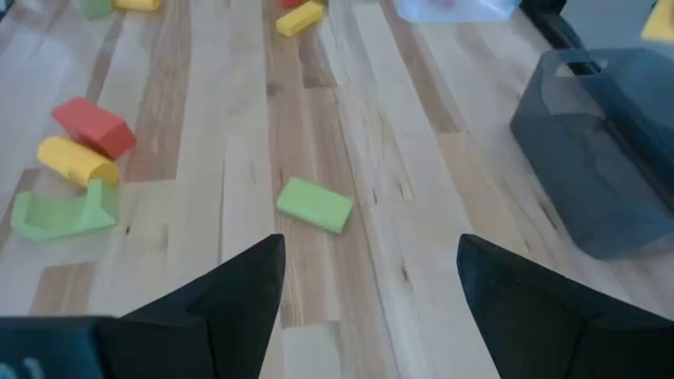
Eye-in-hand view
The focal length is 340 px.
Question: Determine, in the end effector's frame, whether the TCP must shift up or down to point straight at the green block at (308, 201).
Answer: down

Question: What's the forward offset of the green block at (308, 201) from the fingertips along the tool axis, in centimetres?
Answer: 17.8

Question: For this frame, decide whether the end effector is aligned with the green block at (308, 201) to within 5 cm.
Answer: Nope.

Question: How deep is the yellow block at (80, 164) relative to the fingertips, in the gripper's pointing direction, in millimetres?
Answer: 179

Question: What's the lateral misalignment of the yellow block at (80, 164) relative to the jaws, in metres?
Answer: left by 0.233

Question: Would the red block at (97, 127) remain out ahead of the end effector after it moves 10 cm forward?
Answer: Yep.

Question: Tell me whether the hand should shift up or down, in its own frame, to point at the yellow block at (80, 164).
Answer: down

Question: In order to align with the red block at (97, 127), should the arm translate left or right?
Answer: left

